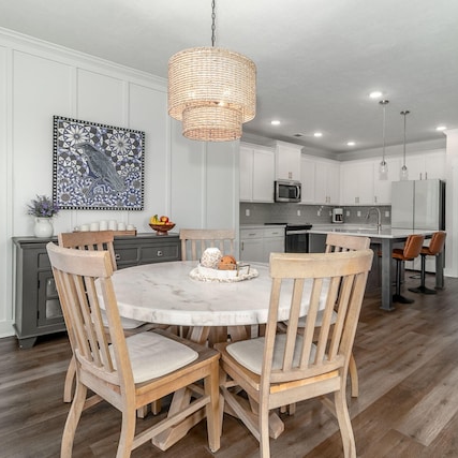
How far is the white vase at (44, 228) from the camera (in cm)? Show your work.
Edges: (43, 217), (43, 237)
Actual size ≈ 17.7 cm
Size in the image = 237 - 217 = 20 px
Focal length ≈ 330 px
Distance = focal length · actual size / size in the image = 330 · 17.7 / 20 = 292.1 cm
